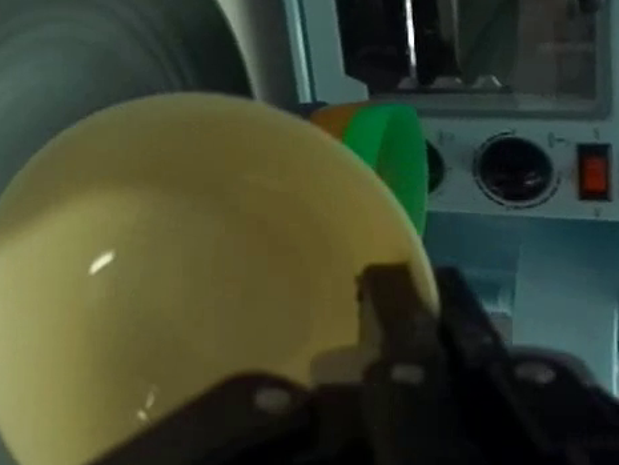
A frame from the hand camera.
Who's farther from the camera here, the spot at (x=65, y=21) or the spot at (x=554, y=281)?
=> spot at (x=554, y=281)
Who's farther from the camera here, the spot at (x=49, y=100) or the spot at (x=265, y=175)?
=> spot at (x=49, y=100)
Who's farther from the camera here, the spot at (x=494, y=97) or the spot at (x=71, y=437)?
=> spot at (x=494, y=97)
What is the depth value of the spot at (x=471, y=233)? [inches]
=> 24.8
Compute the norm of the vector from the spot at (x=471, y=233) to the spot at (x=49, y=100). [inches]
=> 13.2
